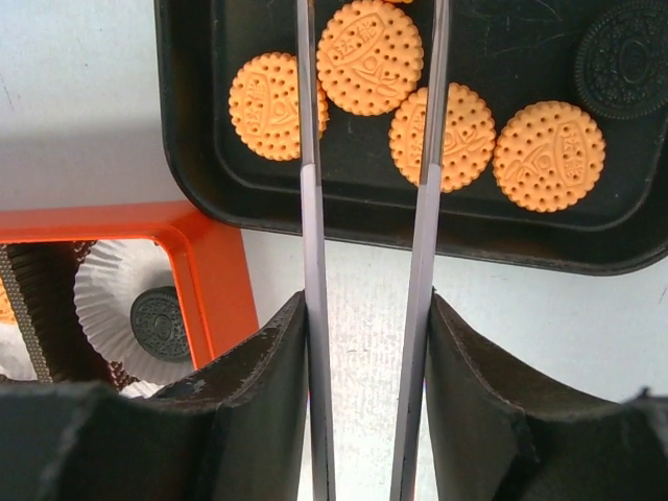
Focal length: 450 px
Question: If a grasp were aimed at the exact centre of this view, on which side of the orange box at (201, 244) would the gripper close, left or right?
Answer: right

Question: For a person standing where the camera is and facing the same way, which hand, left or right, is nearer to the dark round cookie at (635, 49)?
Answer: right

